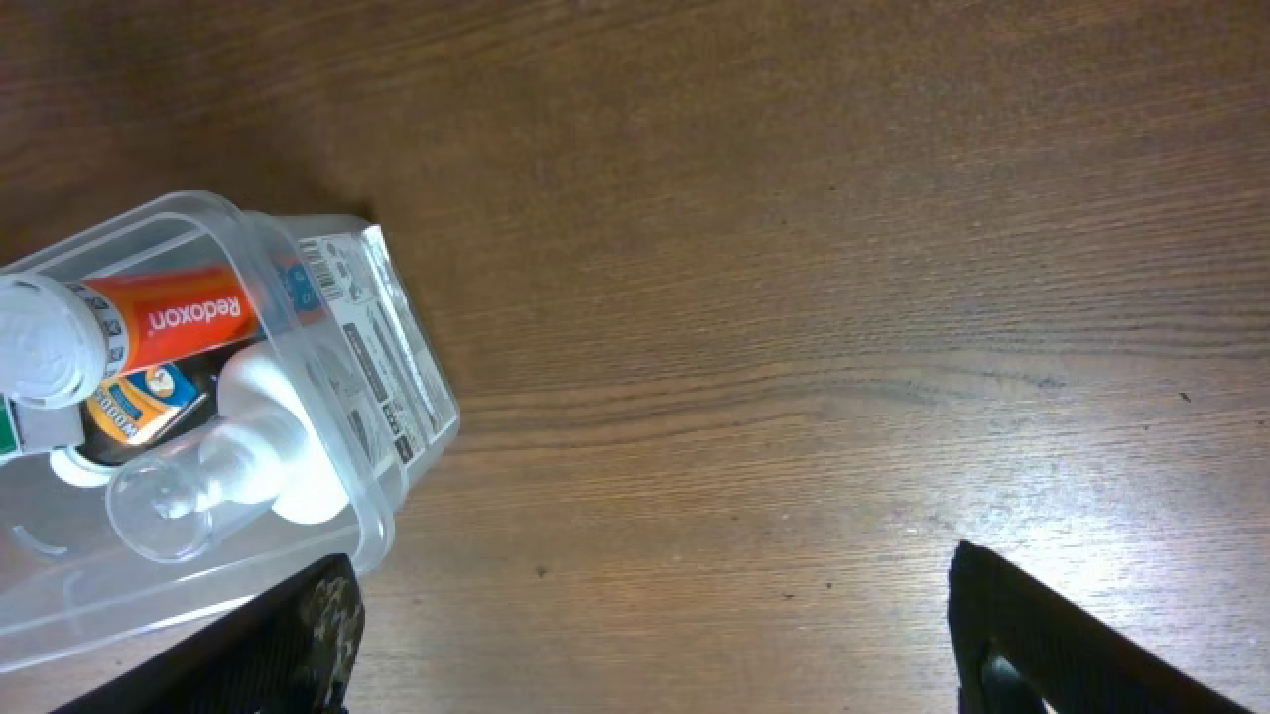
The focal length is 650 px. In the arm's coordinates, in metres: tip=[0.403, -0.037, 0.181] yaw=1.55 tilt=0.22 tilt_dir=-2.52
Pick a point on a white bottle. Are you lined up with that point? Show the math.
White bottle: pixel (245, 467)
Going straight down, the gripper lands at: (690, 327)
Error right in the picture ~ -0.121 m
Error up in the picture ~ -0.020 m
Picture right, in the arm's axes = (cos(yaw), sin(yaw)) = (cos(1.55), sin(1.55)) = (0.021, 1.000)
Picture up, in the arm's axes = (-sin(yaw), cos(yaw)) = (-1.000, 0.021)
Move = error right * picture right + error up * picture up = -0.121 * (0.021, 1.000) + (-0.020) * (-1.000, 0.021) = (0.017, -0.121) m
Goal = tip + move = (0.403, -0.037) + (0.017, -0.121) = (0.420, -0.158) m
Length of the move = sqrt(0.017**2 + (-0.121)**2) = 0.122 m
Lined up (within 0.02 m)? 0.122 >= 0.02, so no
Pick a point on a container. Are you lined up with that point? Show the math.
Container: pixel (342, 284)
Going straight down, the gripper lands at: (690, 327)
Error right in the picture ~ -0.127 m
Error up in the picture ~ 0.022 m
Picture right, in the arm's axes = (cos(yaw), sin(yaw)) = (cos(1.55), sin(1.55)) = (0.021, 1.000)
Picture up, in the arm's axes = (-sin(yaw), cos(yaw)) = (-1.000, 0.021)
Move = error right * picture right + error up * picture up = -0.127 * (0.021, 1.000) + 0.022 * (-1.000, 0.021) = (-0.025, -0.127) m
Goal = tip + move = (0.403, -0.037) + (-0.025, -0.127) = (0.378, -0.164) m
Length of the move = sqrt((-0.025)**2 + (-0.127)**2) = 0.129 m
Lined up (within 0.02 m)? 0.129 >= 0.02, so no
